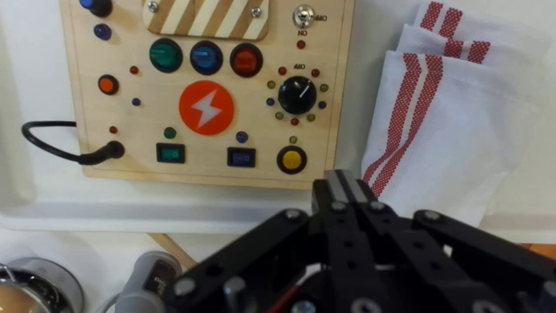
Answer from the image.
Operator: How far off is the orange button at pixel (205, 100) from whoever took this picture? A rough figure will do.
Robot: I'd estimate 23 cm.
Operator: Compare the depth of the yellow button at pixel (292, 157) and the red-striped cloth at pixel (454, 118); which is closer to the camera?
Robot: Looks like the red-striped cloth.
Operator: The orange button at pixel (205, 100) less wide than 7 cm? Answer yes or no.
Robot: yes
